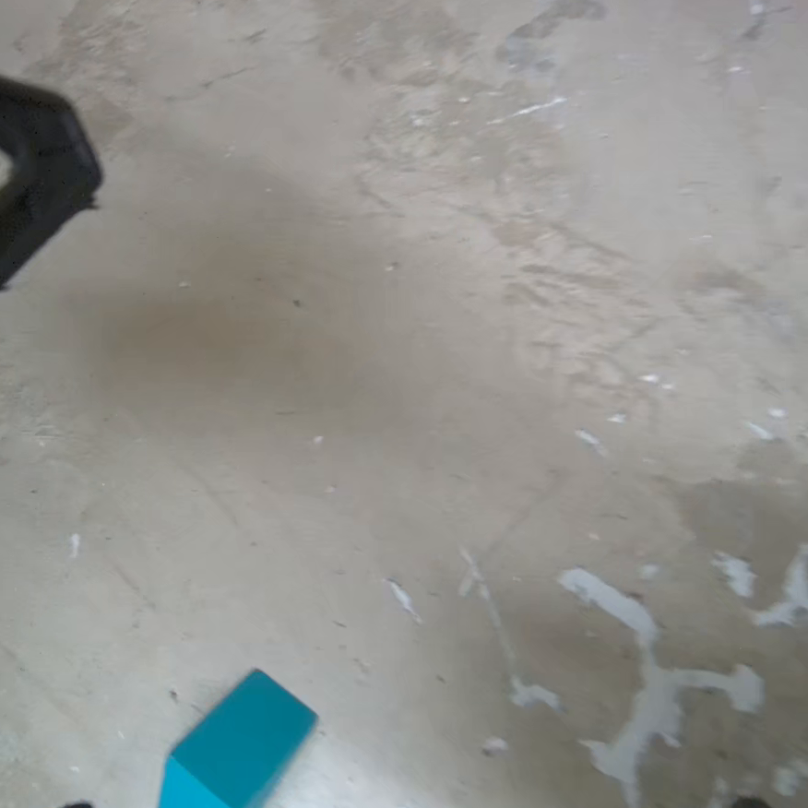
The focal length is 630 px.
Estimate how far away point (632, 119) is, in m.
0.27
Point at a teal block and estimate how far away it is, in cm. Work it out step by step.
Position in the image: (235, 767)
Opposite edges: (183, 738), (270, 795)
Span in the image = sqrt((270 - 183)^2 + (795 - 738)^2) = 104 px
True span ≈ 3.2 cm
Depth = focal length * true span / span in the image = 630 * 3.2 / 104 = 19.4 cm
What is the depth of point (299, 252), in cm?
27.4
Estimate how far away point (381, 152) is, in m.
0.28
